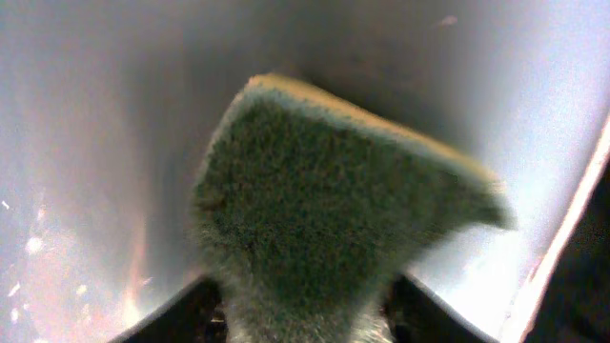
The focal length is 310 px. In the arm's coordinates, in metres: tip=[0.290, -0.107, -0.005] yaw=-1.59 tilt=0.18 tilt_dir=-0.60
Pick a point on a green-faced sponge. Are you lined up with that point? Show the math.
Green-faced sponge: at (324, 210)
Where the gripper would land: (304, 281)
Error right in the picture ≈ 0.003 m
Error up in the picture ≈ 0.029 m
Picture right, in the arm's axes = (cos(yaw), sin(yaw)) = (cos(-1.59), sin(-1.59)) = (-0.019, -1.000)
Picture up, in the arm's axes = (-sin(yaw), cos(yaw)) = (1.000, -0.019)
Move = error right × picture right + error up × picture up = 0.003 × (-0.019, -1.000) + 0.029 × (1.000, -0.019) = (0.029, -0.004) m
New position = tip + move = (0.290, -0.107) + (0.029, -0.004) = (0.319, -0.111) m
Length of the move = √(0.029² + (-0.004)²) = 0.029 m
Lined up (within 0.02 m)? 0.029 ≥ 0.02, so no
